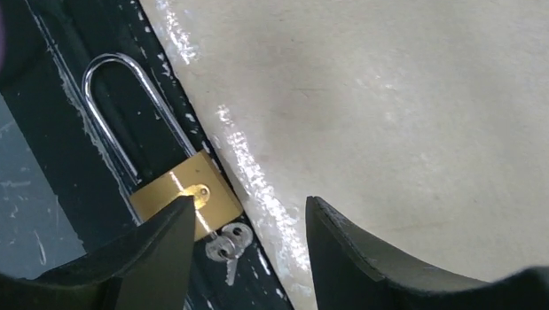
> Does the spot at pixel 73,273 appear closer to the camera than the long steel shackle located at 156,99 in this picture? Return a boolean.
True
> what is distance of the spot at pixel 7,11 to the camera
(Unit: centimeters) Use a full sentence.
The camera sees the spot at pixel 7,11 at a depth of 22.5 cm.
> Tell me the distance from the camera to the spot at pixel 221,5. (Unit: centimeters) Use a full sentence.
The spot at pixel 221,5 is at a depth of 21.8 cm.
